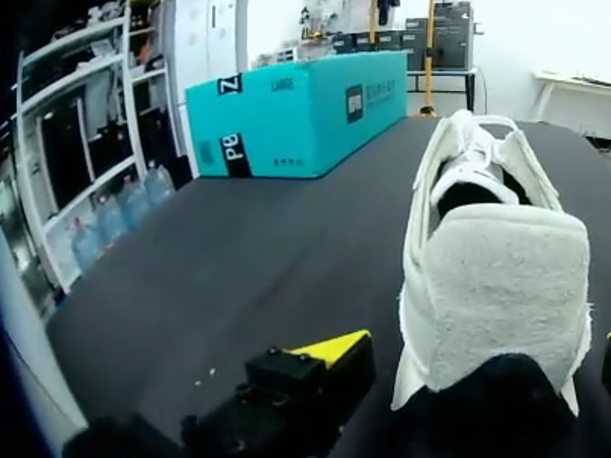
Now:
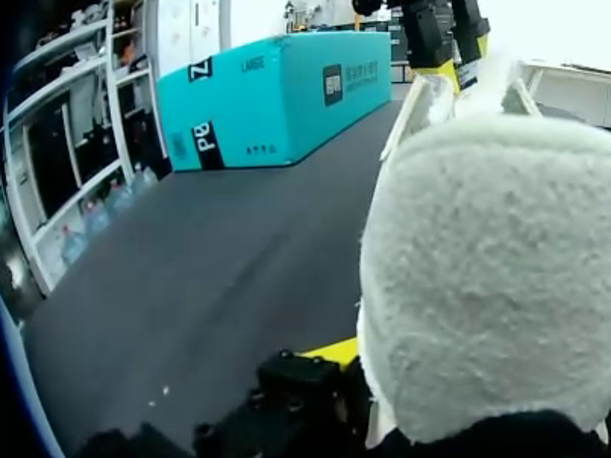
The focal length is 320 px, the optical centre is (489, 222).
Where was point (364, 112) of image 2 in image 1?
[382, 128]
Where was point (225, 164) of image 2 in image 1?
[252, 173]
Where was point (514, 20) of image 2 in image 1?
[526, 32]
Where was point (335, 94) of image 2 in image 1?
[357, 112]
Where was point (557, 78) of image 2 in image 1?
[568, 91]
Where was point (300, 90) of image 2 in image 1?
[326, 109]
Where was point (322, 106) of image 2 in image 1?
[344, 124]
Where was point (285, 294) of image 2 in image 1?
[322, 293]
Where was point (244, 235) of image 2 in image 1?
[280, 242]
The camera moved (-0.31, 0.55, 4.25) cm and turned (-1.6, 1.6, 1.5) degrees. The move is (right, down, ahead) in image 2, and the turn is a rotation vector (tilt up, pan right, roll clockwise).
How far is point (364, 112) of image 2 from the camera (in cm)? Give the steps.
Same point in image 1: (382, 128)
Lens distortion: too large to triangulate
Estimated depth ~ 51.6 cm
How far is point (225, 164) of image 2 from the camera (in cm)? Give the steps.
Same point in image 1: (252, 173)
Lens distortion: too large to triangulate
Estimated depth ~ 31.8 cm
